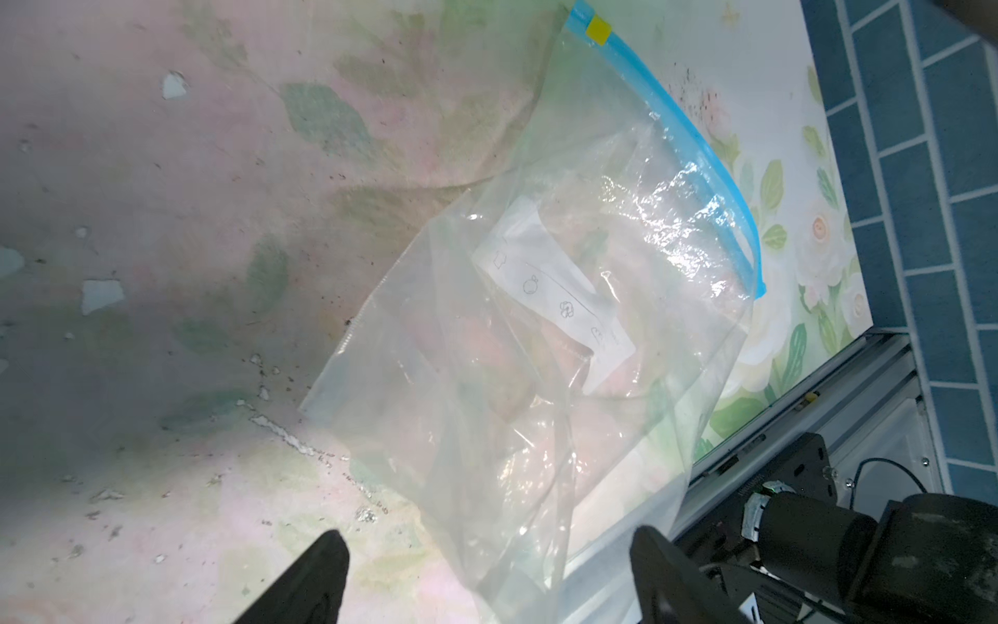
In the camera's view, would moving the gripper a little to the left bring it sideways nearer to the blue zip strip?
no

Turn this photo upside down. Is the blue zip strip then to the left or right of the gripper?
left

